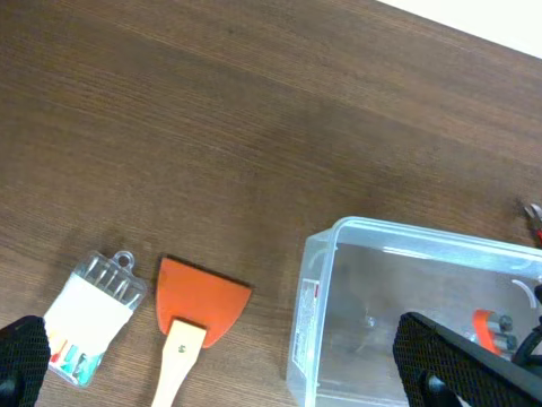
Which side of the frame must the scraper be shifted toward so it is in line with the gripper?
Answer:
right
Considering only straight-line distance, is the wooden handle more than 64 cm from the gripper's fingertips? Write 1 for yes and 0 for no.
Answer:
0
